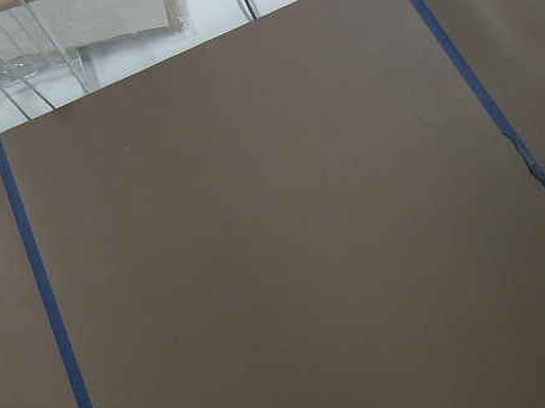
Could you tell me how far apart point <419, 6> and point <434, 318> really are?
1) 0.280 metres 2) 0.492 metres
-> 1
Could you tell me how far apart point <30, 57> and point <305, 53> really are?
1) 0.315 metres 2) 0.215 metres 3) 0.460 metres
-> 1
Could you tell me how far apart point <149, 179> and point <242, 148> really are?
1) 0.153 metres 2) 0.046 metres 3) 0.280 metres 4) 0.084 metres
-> 4
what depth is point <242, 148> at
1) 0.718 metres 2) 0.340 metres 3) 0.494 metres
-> 3
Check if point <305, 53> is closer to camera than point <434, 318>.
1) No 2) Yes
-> 1
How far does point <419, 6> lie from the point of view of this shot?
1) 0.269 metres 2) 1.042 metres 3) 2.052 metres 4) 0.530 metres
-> 4
